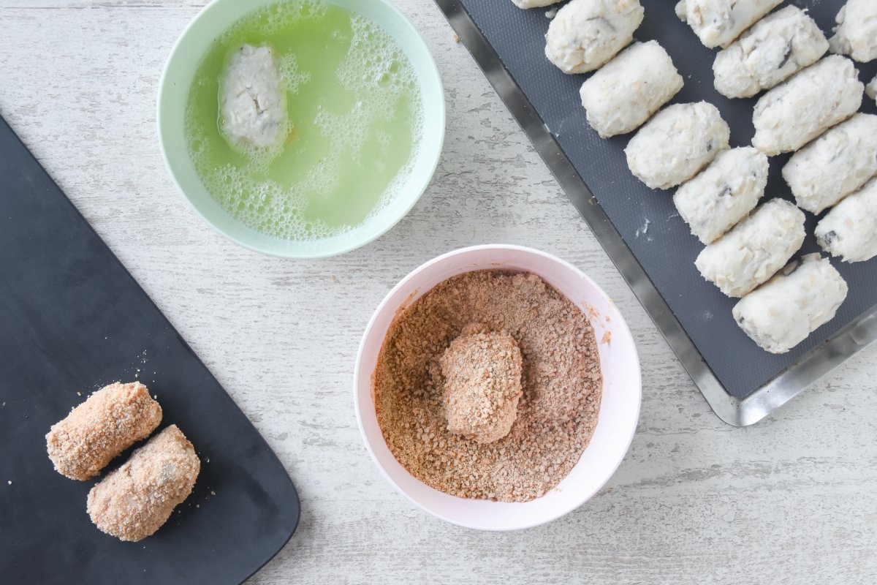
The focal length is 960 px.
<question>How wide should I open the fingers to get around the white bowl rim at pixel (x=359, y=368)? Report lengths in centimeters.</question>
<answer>That'd be about 14.3 cm.</answer>
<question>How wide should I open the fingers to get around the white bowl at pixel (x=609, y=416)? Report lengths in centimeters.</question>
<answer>That'd be about 14.5 cm.</answer>
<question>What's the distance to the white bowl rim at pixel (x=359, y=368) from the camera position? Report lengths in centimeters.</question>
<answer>Roughly 48.0 cm.</answer>
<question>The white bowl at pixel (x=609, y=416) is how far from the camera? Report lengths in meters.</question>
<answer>Depth: 0.495 m.</answer>
